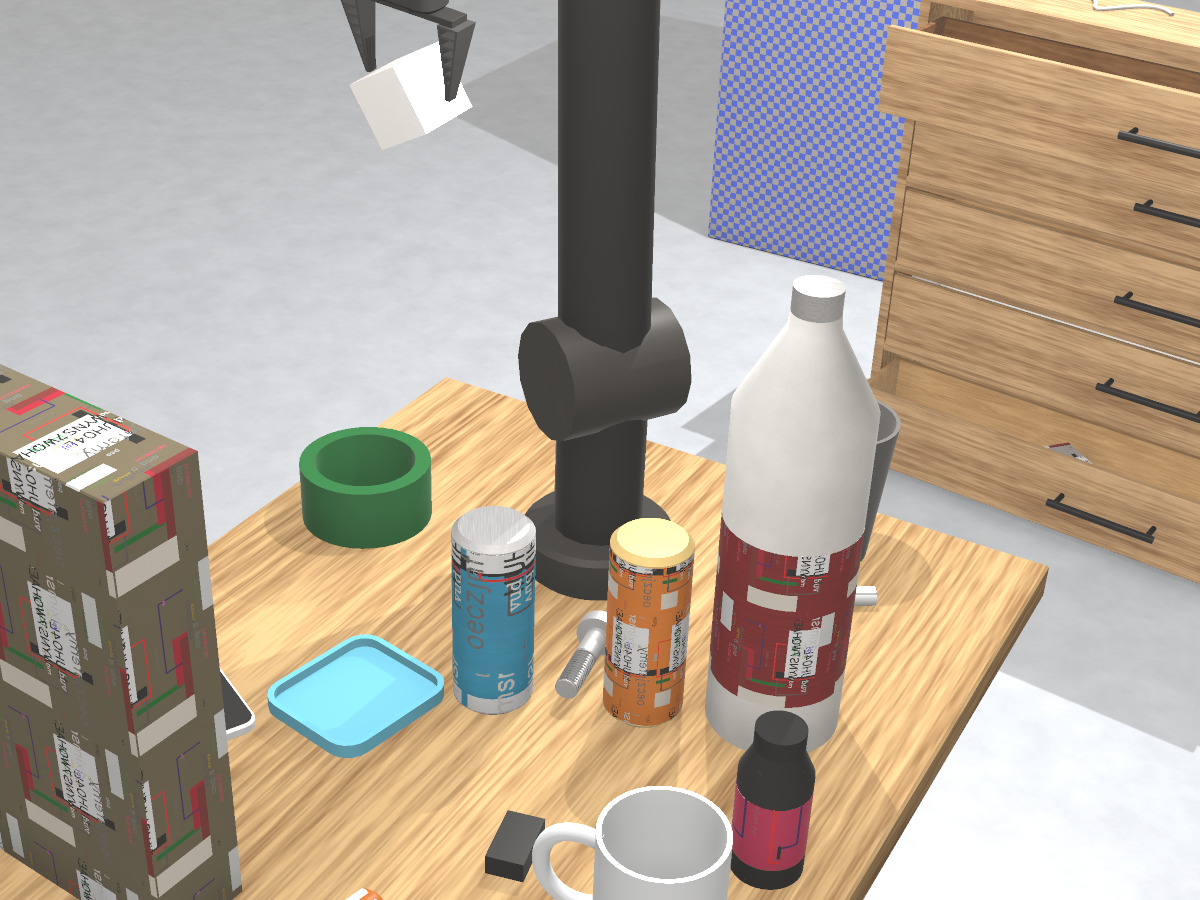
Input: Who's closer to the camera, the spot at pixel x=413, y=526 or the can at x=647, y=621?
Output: The can at x=647, y=621
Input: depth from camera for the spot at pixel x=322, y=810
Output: Around 102.0 centimetres
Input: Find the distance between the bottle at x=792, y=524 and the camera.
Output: Around 98.6 centimetres
